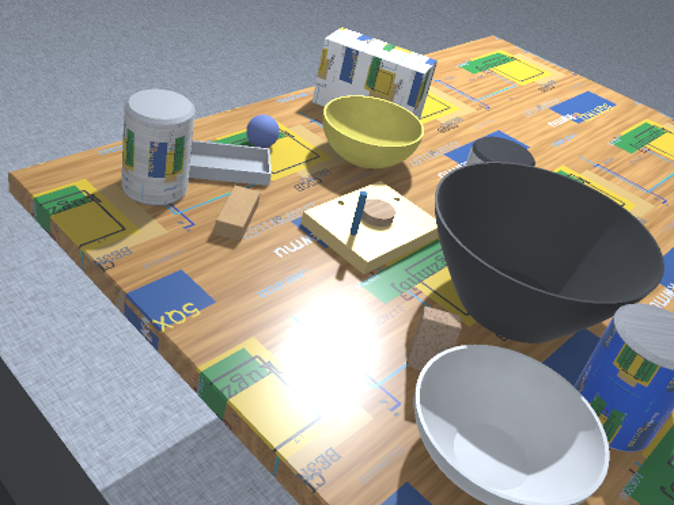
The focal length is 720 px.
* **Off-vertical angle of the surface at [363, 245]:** 90 deg
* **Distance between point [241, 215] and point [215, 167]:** 98 millimeters
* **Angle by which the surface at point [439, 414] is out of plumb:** 53 deg
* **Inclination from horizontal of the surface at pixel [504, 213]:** 62 deg
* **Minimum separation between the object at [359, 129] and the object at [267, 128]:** 56 millimeters
